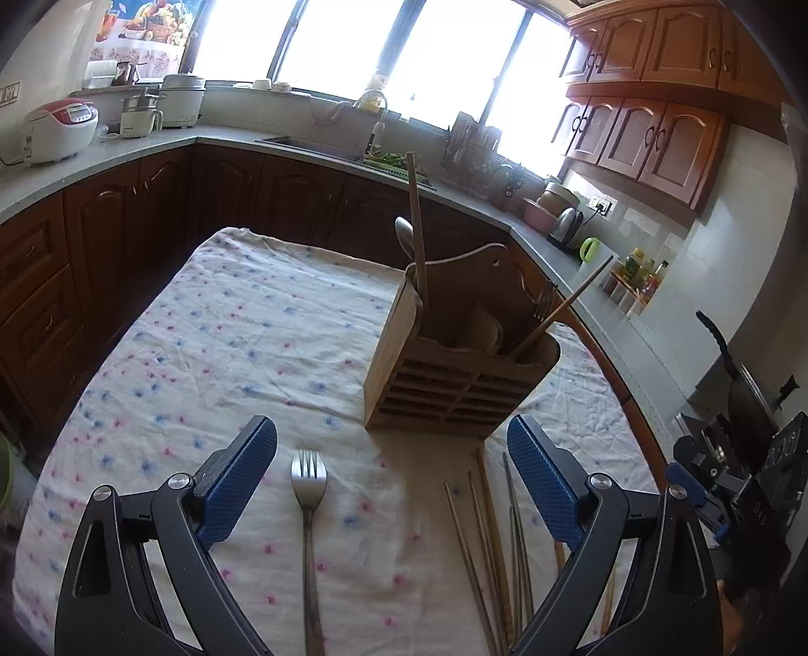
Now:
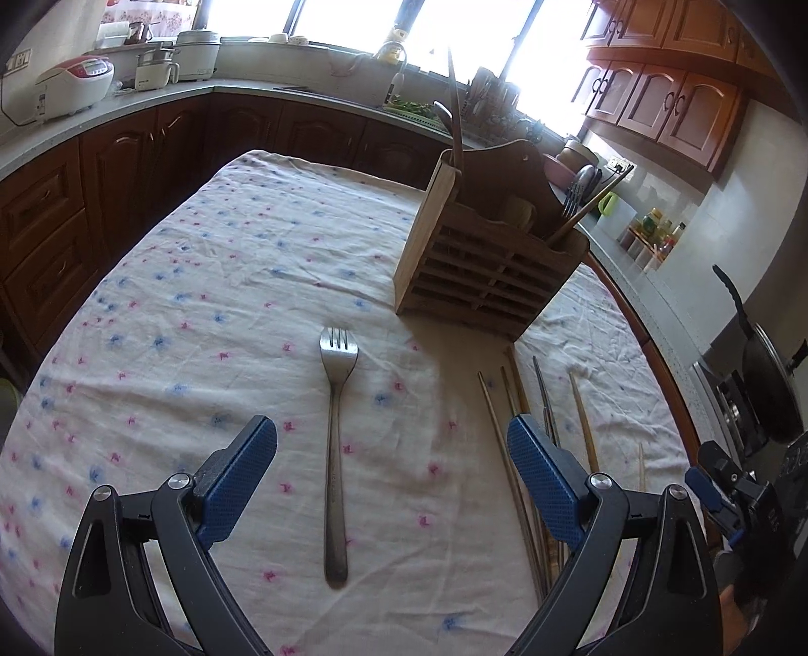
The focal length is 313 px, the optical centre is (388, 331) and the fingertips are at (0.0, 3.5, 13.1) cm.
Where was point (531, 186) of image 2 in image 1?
[502, 293]
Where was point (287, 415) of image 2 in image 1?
[266, 540]
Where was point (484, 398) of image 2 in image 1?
[449, 508]
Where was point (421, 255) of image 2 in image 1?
[386, 382]
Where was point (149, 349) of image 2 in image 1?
[138, 474]
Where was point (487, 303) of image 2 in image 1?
[454, 415]
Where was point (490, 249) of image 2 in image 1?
[455, 374]
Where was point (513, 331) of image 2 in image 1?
[483, 432]
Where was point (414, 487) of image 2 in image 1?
[381, 595]
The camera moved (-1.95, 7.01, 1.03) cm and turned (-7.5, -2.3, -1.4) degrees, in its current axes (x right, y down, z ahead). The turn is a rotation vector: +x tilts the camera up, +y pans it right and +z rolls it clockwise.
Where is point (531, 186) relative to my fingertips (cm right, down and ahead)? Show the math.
Same point in image 1: (502, 293)
Lens distortion: too large to triangulate
Depth by eye ≈ 25.3 cm
Right of the camera ≈ 13.7 cm
Down from the camera ≈ -13.8 cm
From the fingertips = (right, down, depth) - fingertips = (13.7, -13.8, 25.3) - (0.0, 3.5, 13.1) = (13.7, -17.3, 12.2) cm
Would closing now pinch that exact spot? no
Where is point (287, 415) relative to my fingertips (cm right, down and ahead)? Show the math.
Same point in image 1: (266, 540)
Lens distortion: too large to triangulate
Depth by eye ≈ 18.4 cm
Right of the camera ≈ -6.3 cm
Down from the camera ≈ 5.3 cm
From the fingertips = (right, down, depth) - fingertips = (-6.3, 5.3, 18.4) - (0.0, 3.5, 13.1) = (-6.3, 1.8, 5.3) cm
Would closing now pinch that exact spot? no
